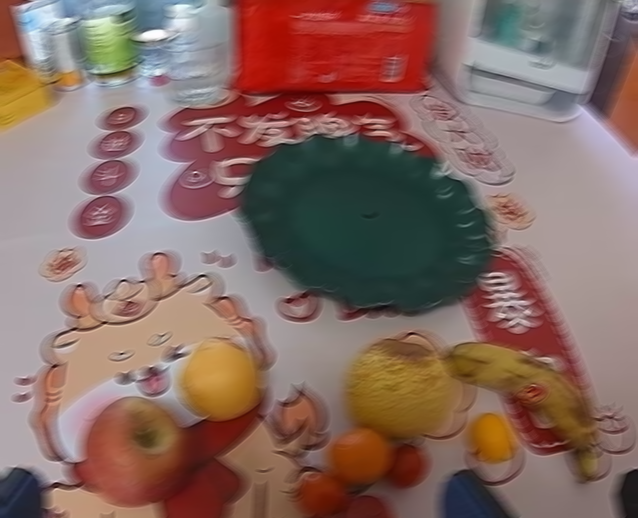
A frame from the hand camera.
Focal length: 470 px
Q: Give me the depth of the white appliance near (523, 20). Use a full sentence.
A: Seen from the camera, the white appliance near (523, 20) lies at a depth of 59.3 centimetres.
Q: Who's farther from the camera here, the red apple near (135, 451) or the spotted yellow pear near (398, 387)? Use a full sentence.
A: Between the spotted yellow pear near (398, 387) and the red apple near (135, 451), the one that lies farther from the camera is the spotted yellow pear.
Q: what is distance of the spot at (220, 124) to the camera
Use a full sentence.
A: Along the camera's viewing axis, the spot at (220, 124) is 55.6 centimetres out.
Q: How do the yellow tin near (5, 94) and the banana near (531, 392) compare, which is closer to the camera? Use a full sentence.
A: Out of the yellow tin near (5, 94) and the banana near (531, 392), closest to the camera is the banana.
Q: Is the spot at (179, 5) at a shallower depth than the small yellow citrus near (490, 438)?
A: No.
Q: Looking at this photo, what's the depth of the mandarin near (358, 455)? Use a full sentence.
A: The depth of the mandarin near (358, 455) is 26.0 centimetres.
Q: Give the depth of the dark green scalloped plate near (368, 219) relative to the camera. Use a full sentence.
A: The dark green scalloped plate near (368, 219) is at a depth of 44.7 centimetres.
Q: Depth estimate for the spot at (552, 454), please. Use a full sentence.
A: The spot at (552, 454) sits 31.0 centimetres from the camera.
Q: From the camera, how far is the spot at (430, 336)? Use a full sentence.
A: The distance between the camera and the spot at (430, 336) comes out to 37.0 centimetres.
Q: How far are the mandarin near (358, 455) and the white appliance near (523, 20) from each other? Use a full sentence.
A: From the mandarin near (358, 455) to the white appliance near (523, 20) it is 65.0 centimetres.
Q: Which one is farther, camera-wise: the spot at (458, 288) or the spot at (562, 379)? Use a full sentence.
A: Of the spot at (458, 288) and the spot at (562, 379), the more remote from the camera is the spot at (458, 288).
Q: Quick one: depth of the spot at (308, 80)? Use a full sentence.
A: By my estimate, the spot at (308, 80) is 61.2 centimetres from the camera.
